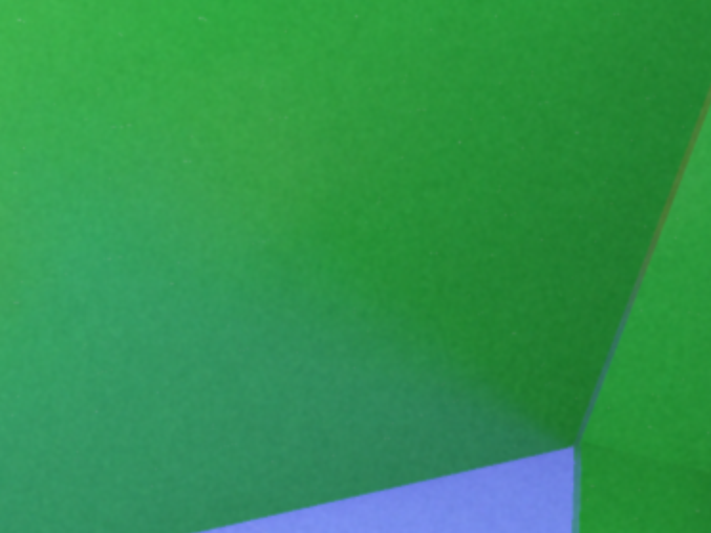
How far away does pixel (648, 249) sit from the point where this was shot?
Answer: about 57.6 cm
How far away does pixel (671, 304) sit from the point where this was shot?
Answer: about 57.9 cm
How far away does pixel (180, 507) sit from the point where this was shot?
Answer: about 55.3 cm
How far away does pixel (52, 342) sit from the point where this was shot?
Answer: about 46.3 cm
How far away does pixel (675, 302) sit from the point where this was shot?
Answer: about 57.8 cm
